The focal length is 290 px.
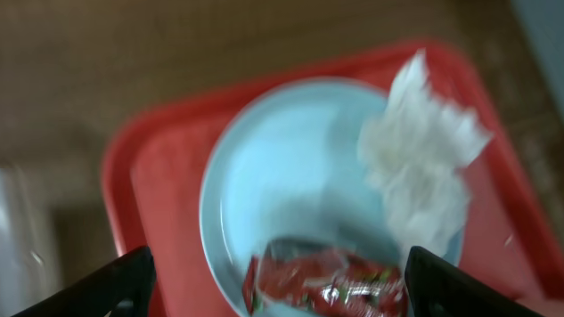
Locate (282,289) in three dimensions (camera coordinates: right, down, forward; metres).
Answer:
(0.000, 0.071, 0.155)

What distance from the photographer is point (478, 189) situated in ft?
0.74

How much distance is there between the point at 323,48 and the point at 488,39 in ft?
0.51

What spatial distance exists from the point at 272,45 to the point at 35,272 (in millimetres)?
224

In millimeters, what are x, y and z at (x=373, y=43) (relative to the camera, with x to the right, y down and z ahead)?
(77, -97, 242)

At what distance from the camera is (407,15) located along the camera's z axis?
251 millimetres

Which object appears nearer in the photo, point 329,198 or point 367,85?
point 329,198

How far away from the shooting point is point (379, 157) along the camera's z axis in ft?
0.64

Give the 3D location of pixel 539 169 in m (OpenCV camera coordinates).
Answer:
(0.216, 0.009, 0.238)

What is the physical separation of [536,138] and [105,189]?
1.111 ft

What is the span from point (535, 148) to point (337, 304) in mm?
223

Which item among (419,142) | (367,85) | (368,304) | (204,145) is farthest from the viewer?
(367,85)

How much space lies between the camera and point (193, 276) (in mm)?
190

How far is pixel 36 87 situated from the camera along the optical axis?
20.2cm

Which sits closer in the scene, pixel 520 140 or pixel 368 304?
pixel 368 304

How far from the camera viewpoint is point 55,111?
20.1cm

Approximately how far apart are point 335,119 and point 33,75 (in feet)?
0.72

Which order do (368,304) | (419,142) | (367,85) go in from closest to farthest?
1. (368,304)
2. (419,142)
3. (367,85)

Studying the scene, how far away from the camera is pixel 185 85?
0.21 metres

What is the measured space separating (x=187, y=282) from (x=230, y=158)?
8.7 cm

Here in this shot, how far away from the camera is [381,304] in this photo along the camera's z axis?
0.16 metres

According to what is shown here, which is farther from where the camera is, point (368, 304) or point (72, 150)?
point (72, 150)

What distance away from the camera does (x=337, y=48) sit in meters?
0.24
